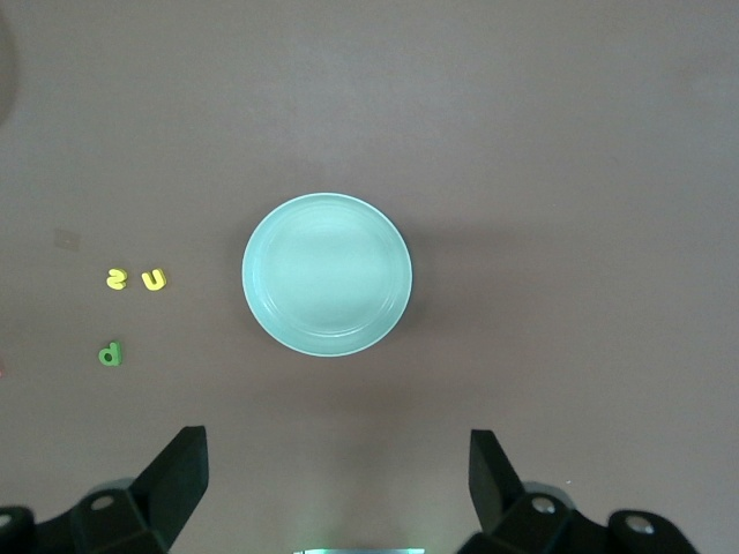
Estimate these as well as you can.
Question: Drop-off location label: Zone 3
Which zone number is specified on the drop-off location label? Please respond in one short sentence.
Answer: The label specifies Zone 3.

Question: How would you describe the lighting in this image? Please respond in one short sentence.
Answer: The lighting is soft and rather subdued, with faint shadows on the surface.

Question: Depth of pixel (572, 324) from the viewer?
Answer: About 22.3 inches

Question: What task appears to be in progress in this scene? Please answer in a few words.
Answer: Possibly placing letters on a plate

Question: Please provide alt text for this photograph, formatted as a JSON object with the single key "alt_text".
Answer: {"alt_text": "A round, pale turquoise plate on a plain grey surface, with small yellow and green letters to its left and black gripper parts at the lower edge."}

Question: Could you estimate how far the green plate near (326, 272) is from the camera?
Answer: About 21.4 inches

